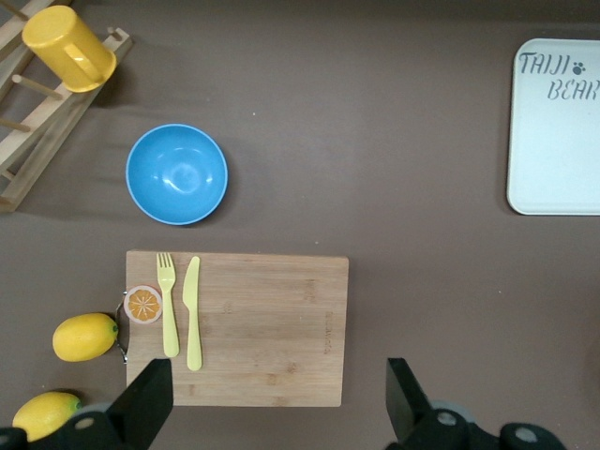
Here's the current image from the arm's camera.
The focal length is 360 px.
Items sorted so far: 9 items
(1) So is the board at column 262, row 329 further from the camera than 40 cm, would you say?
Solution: yes
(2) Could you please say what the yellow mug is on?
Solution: The yellow mug is on a wooden rack with pegs.
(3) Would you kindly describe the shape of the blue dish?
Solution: The blue dish is a round bowl.
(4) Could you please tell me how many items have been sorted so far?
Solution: 9 items
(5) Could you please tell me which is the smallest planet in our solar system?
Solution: Mercury
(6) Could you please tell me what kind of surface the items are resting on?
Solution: A plain grey-brown tabletop
